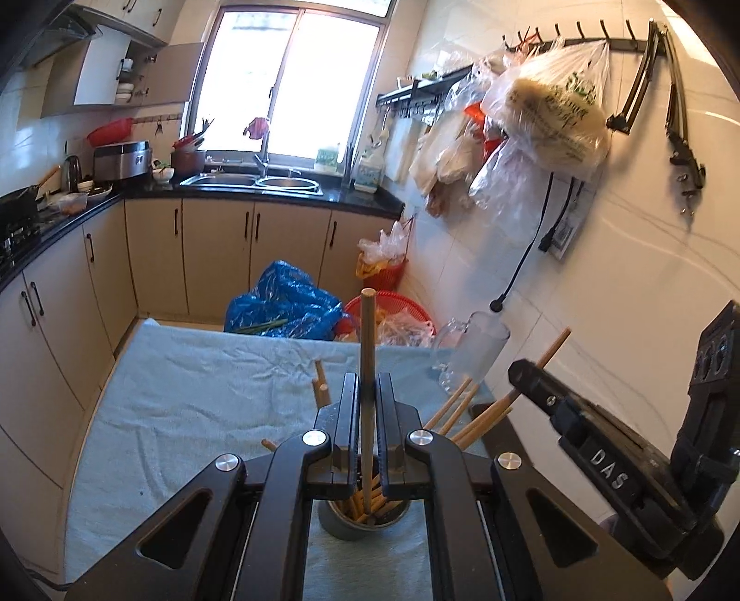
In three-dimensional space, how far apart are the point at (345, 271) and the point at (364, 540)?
Roughly 51.2 inches.
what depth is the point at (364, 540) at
Roughly 10.0 inches.
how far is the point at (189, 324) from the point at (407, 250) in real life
Roughly 49.0 inches.
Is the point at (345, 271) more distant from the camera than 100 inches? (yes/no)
No.
